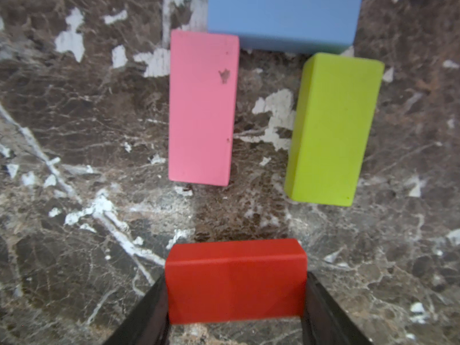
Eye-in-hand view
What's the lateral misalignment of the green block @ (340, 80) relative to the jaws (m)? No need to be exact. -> Right by 0.04m.
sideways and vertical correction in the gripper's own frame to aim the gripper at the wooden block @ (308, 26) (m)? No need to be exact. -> Right by 0.03m, up by 0.10m.
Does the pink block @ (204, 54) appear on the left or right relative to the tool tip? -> Left.
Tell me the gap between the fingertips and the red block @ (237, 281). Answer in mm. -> Approximately 11mm.
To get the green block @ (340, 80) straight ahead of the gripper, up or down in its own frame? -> Up.
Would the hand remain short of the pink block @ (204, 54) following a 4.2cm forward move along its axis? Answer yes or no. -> No.
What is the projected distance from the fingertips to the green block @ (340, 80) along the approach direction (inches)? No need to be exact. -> Approximately 1in.
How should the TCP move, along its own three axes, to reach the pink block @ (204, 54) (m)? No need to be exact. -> Left by 0.01m, up by 0.09m, forward by 0.03m.
